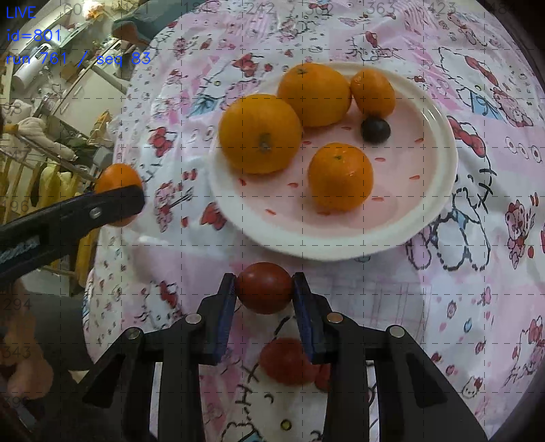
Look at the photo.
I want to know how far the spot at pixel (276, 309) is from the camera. 11.2 centimetres
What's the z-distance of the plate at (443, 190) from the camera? 8.9 centimetres
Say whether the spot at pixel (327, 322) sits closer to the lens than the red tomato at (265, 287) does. yes
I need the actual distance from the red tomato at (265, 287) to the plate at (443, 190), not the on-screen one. 12.0 centimetres
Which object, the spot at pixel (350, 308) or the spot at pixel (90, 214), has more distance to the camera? the spot at pixel (350, 308)
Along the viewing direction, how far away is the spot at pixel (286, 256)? 14.3 centimetres
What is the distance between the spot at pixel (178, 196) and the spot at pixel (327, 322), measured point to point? 17.2 centimetres
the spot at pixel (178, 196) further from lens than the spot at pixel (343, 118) yes
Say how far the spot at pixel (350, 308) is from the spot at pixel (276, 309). 4.7 centimetres
